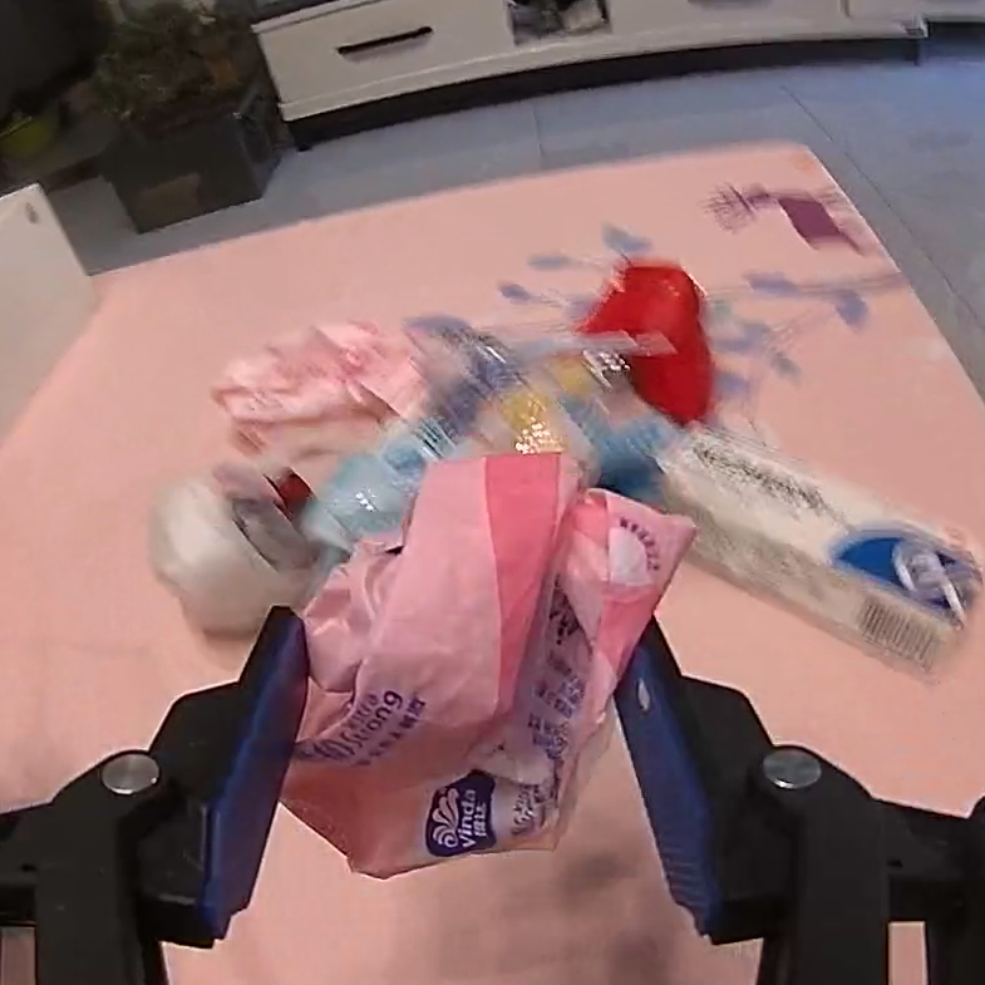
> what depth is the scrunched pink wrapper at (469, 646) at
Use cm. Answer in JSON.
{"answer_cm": 10.1}
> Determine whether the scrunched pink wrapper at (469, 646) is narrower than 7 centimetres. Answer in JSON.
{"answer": true}
